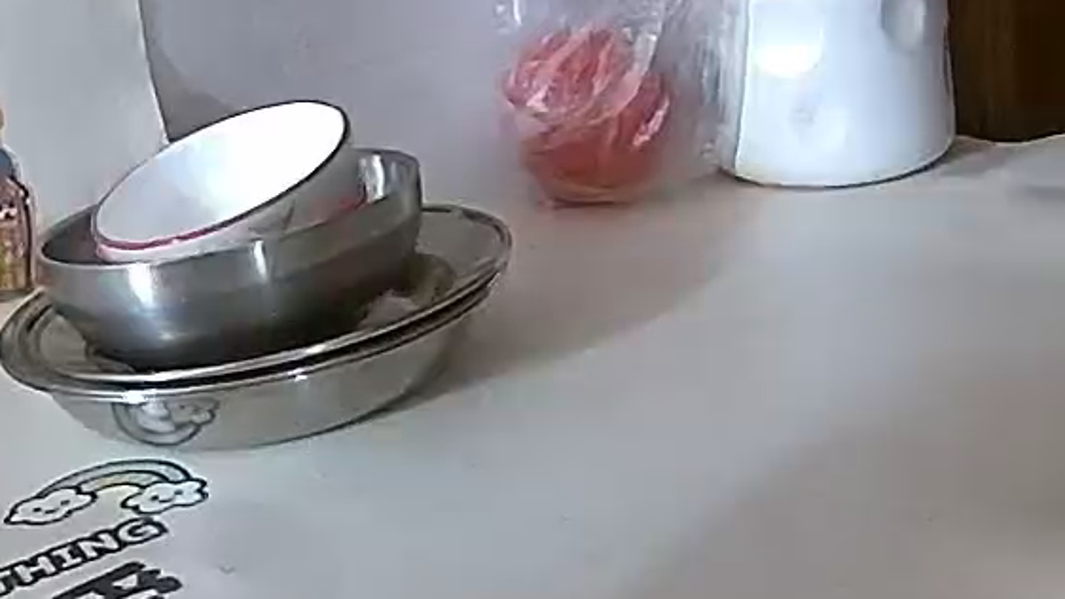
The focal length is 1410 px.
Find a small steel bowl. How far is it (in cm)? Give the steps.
Position in the image: (273, 292)
Edge pixels: (60, 308), (417, 230)
Size in the image = sqrt((417 - 60)^2 + (308 - 230)^2) = 365 px
Real size: about 11.0 cm
Depth = focal length * real size / size in the image = 1410 * 11.0 / 365 = 42.5 cm
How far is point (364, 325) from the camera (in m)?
0.42
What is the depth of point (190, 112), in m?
0.55
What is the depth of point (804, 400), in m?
0.38
